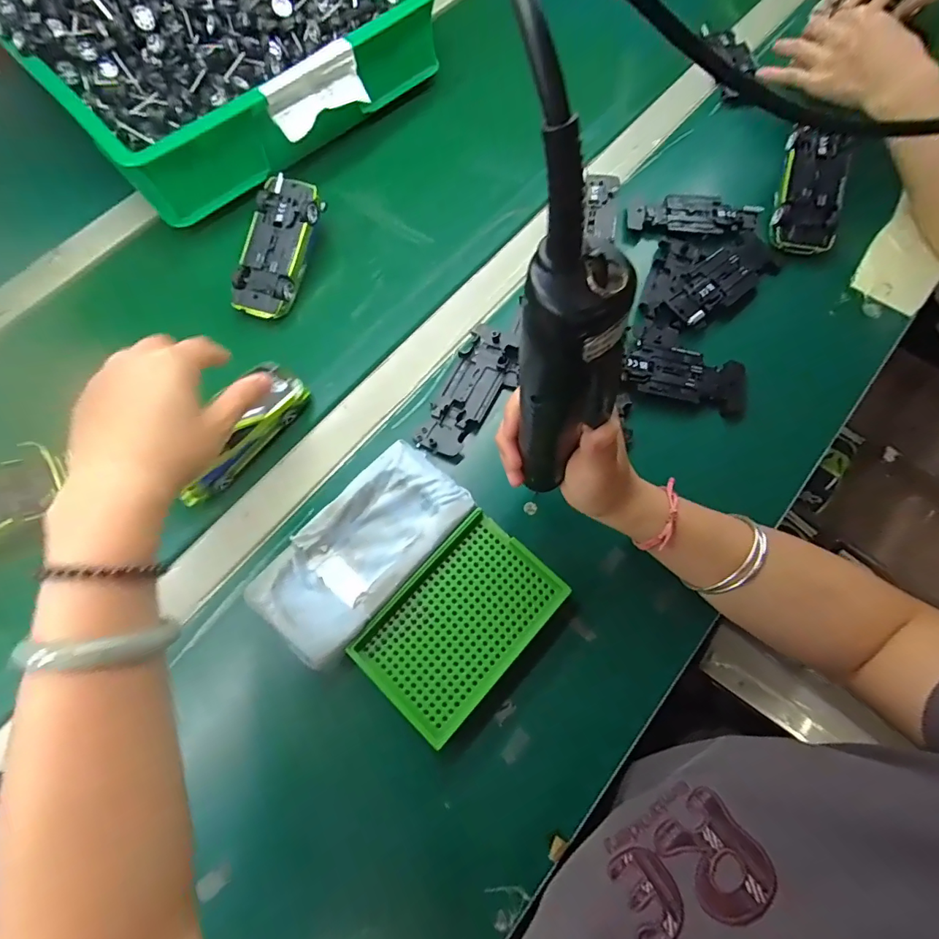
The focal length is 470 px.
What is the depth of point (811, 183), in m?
0.44
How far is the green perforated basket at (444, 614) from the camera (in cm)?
33.9
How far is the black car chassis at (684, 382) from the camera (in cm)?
40.5
